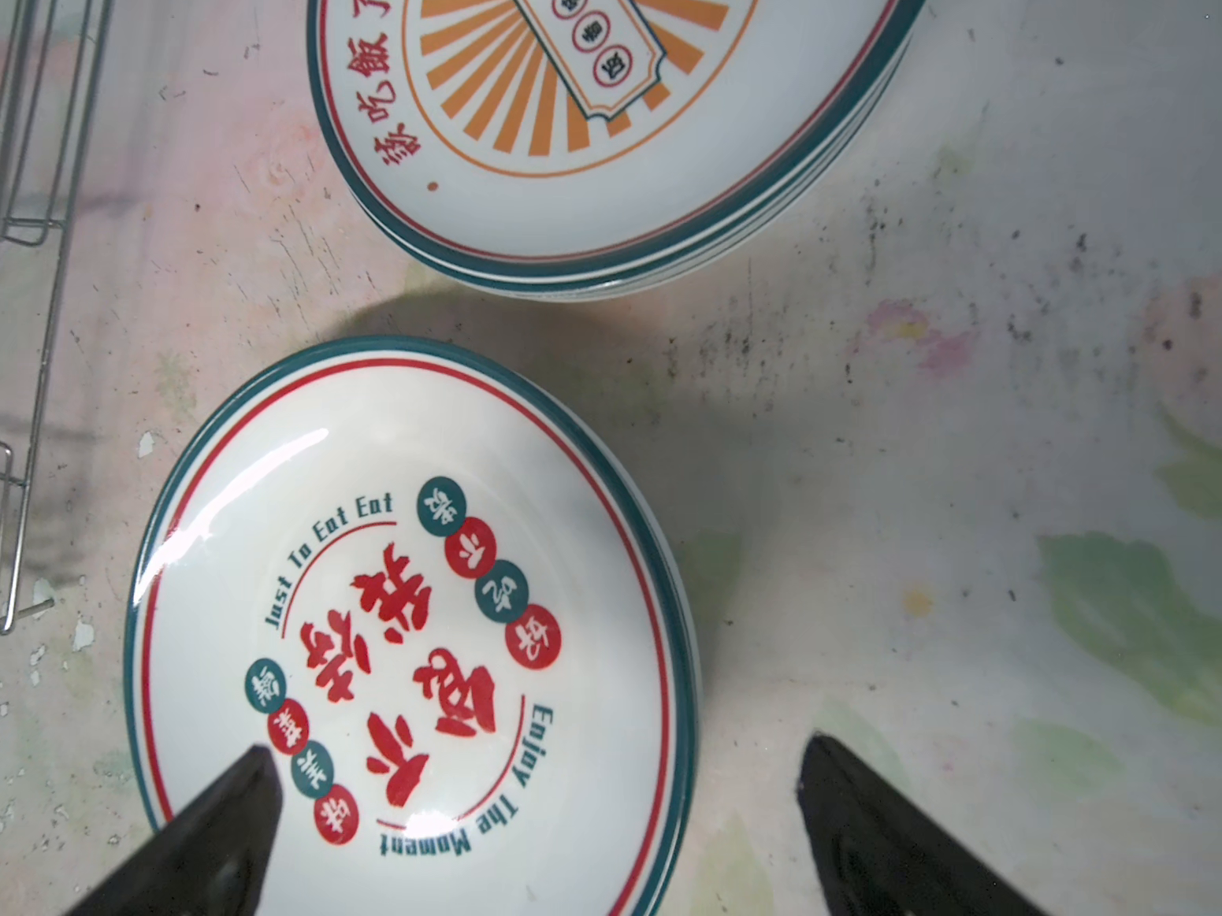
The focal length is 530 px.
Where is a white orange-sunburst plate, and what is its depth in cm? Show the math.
Location: (545, 198)
Opposite edges: (325, 132), (835, 132)
Size in the image = 835 - 325 = 510 px
Actual size ≈ 14.6 cm
Depth = focal length · actual size / size in the image = 530 · 14.6 / 510 = 15.2 cm
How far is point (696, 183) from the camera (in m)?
0.137
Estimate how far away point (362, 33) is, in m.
0.176
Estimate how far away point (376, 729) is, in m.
0.181
